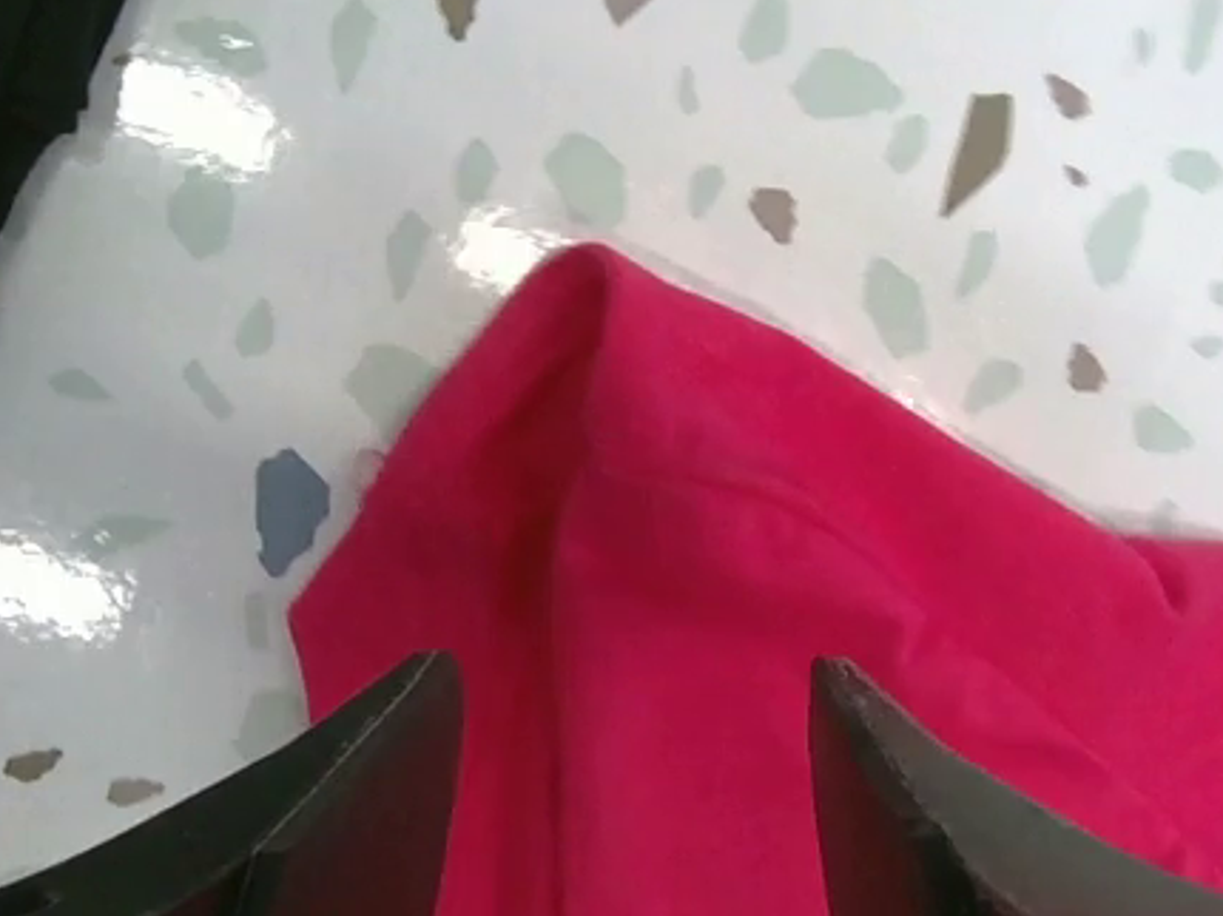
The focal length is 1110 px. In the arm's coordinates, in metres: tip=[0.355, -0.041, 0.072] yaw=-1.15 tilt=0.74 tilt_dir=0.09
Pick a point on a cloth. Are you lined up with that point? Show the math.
Cloth: pixel (647, 504)
Where the gripper would land if lowered straight down: (559, 593)
Error right in the image ≈ 0.015 m
Error up in the image ≈ 0.015 m
Image right, in the arm's axes = (cos(yaw), sin(yaw)) = (cos(-1.15), sin(-1.15)) = (0.408, -0.913)
Image up, in the arm's axes = (-sin(yaw), cos(yaw)) = (0.913, 0.408)
Move = error right * image right + error up * image up = 0.015 * (0.408, -0.913) + 0.015 * (0.913, 0.408) = (0.020, -0.008) m
Goal = tip + move = (0.355, -0.041) + (0.020, -0.008) = (0.375, -0.049) m
Length of the move = sqrt(0.020^2 + (-0.008)^2) = 0.022 m
Lined up (within 0.02 m)? 0.022 >= 0.02, so no
